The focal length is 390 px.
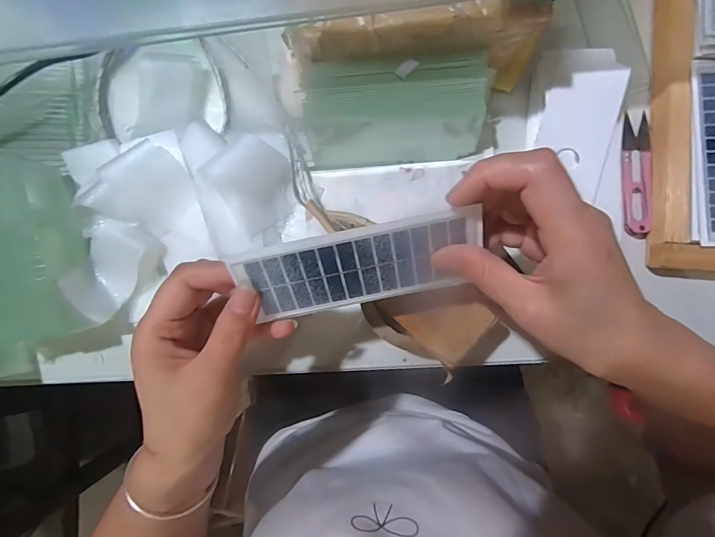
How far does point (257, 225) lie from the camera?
0.32 m

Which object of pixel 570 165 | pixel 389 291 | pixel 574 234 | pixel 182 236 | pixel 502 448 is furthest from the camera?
pixel 502 448

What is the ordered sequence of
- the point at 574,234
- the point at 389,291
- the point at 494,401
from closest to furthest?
the point at 574,234 < the point at 389,291 < the point at 494,401

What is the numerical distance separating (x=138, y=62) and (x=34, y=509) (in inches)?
23.62

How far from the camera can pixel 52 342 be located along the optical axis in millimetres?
323

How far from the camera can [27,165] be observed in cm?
28.8

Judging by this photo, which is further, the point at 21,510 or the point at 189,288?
the point at 21,510

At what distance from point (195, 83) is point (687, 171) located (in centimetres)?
40.3

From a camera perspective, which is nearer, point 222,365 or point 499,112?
point 222,365

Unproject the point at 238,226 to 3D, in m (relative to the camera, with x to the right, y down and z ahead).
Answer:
(-0.096, -0.034, 0.316)

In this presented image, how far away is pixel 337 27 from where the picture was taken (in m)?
0.26

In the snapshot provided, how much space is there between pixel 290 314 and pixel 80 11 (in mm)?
270

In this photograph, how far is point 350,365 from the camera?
0.32 metres

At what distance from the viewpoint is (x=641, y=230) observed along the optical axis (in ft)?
1.02

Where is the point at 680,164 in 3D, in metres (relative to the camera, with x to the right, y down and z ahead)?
(0.255, -0.082, 0.302)

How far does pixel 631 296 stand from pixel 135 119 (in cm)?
37.8

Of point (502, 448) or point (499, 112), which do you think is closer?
point (499, 112)

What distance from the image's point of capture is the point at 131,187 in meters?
0.30

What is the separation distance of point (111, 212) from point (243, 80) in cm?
15.0

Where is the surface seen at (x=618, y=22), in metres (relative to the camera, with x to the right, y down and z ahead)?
(0.227, -0.214, 0.331)

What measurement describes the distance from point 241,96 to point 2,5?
6.22 inches

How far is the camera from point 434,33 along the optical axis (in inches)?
10.48

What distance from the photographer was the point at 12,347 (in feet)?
1.00
